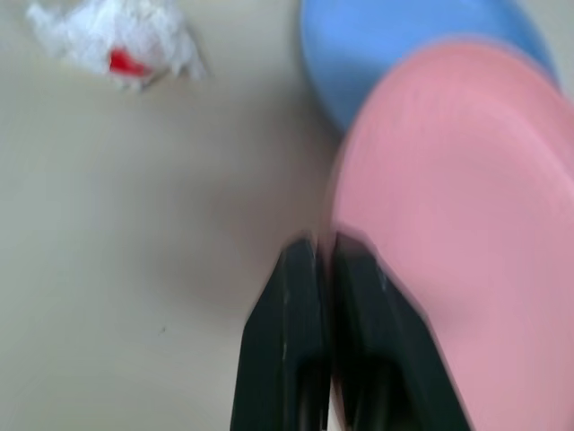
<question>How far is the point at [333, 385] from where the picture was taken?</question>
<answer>0.072 metres</answer>
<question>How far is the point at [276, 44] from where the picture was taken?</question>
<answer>0.229 metres</answer>
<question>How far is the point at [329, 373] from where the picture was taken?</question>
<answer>0.061 metres</answer>
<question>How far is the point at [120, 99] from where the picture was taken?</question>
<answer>0.195 metres</answer>
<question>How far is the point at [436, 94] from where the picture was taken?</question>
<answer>0.146 metres</answer>
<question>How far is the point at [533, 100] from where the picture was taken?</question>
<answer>0.174 metres</answer>
